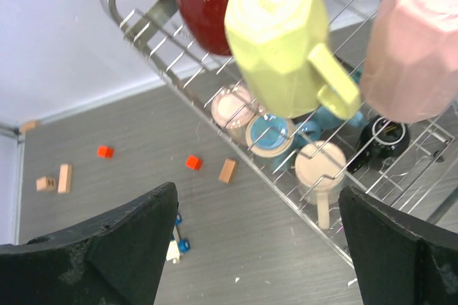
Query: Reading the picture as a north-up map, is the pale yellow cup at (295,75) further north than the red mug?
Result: no
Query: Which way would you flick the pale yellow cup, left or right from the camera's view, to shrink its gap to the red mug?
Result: left
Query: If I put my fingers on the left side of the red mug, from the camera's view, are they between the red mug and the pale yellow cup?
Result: no
